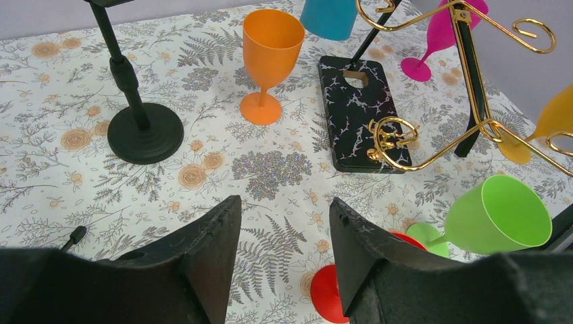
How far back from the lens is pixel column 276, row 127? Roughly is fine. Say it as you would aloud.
Fifty-one centimetres
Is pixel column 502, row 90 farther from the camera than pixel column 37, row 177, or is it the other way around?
Pixel column 502, row 90
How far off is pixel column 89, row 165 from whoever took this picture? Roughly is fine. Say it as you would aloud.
Forty-two centimetres
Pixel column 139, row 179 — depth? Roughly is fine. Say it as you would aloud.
Forty-two centimetres
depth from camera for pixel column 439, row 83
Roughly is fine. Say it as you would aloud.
Sixty-six centimetres
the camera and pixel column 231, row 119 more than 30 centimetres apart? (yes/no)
Yes
